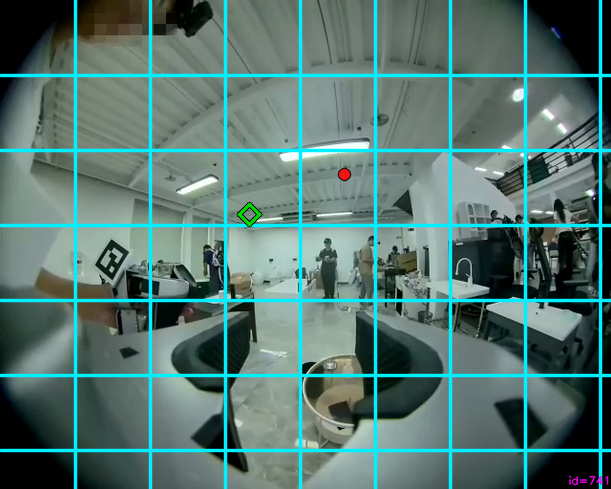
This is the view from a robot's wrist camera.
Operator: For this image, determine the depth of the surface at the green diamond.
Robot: ~4.86 meters
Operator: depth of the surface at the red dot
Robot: ~2.64 meters
